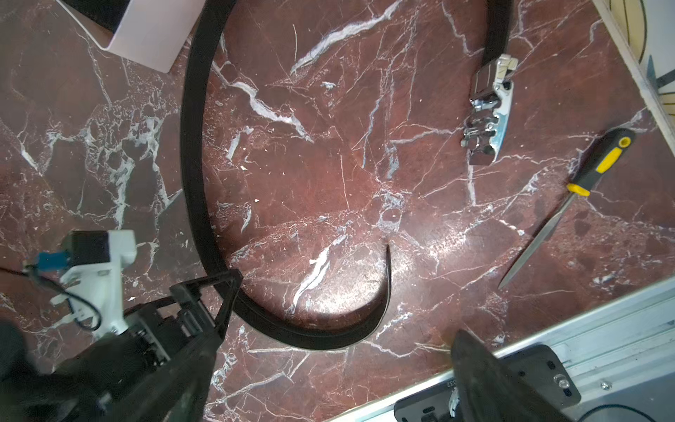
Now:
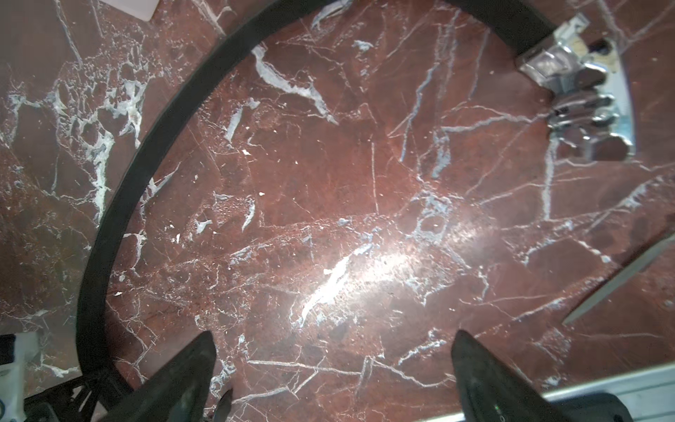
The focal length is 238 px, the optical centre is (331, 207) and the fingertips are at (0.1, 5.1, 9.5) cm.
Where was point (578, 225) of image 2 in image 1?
[497, 208]
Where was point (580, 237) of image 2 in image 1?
[500, 217]
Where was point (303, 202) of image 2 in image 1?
[290, 205]
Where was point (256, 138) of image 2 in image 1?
[251, 156]
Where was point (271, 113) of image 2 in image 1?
[262, 136]
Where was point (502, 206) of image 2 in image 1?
[441, 197]
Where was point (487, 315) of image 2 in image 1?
[441, 287]
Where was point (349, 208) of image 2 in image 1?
[326, 207]
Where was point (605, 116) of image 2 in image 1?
[491, 130]
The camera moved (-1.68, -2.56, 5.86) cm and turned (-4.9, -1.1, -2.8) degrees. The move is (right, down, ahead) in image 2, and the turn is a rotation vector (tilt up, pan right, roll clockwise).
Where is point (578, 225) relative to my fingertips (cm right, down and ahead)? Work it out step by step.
In image 1: (497, 208)
Lens distortion: small
Without the rotation = (497, 208) rotated by (4.9, 1.1, 2.8) degrees = (504, 196)
Parallax in x = 504 − 578 = -74 px
Pixels from centre = 504 − 331 = 173 px
Depth = (focal length × move right − pixels from centre × move ahead) ÷ parallax = (238 × (-1.68) − 173 × 5.86) ÷ (-74) = (-399.84 − 1013.78) ÷ (-74) = -1413.62 ÷ (-74) = 19.1 cm
Right of the camera = (x − centre x) × depth ÷ focal length = (578 − 331) × 19.1 ÷ 238 = 19.8 cm
Down from the camera = (y − centre y) × depth ÷ focal length = (225 − 207) × 19.1 ÷ 238 = 1.4 cm
From the fingertips = (right, down, depth) − fingertips = (19.8, 1.4, 19.1) − (0.1, 5.1, 9.5) = (19.7, -3.7, 9.6) cm
Would the fingertips close on that exact spot? no
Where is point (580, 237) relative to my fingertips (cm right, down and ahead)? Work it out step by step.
In image 1: (500, 217)
Lens distortion: small
Without the rotation = (500, 217) rotated by (4.9, 1.1, 2.8) degrees = (507, 205)
Parallax in x = 507 − 580 = -73 px
Pixels from centre = 507 − 331 = 176 px
Depth = (focal length × move right − pixels from centre × move ahead) ÷ parallax = (238 × (-1.68) − 176 × 5.86) ÷ (-73) = (-399.84 − 1031.36) ÷ (-73) = -1431.2 ÷ (-73) = 19.6 cm
Right of the camera ≈ 20.6 cm
Down from the camera ≈ 2.3 cm
From the fingertips = (right, down, depth) − fingertips = (20.6, 2.3, 19.6) − (0.1, 5.1, 9.5) = (20.5, -2.8, 10.1) cm
Would the fingertips close on that exact spot? no
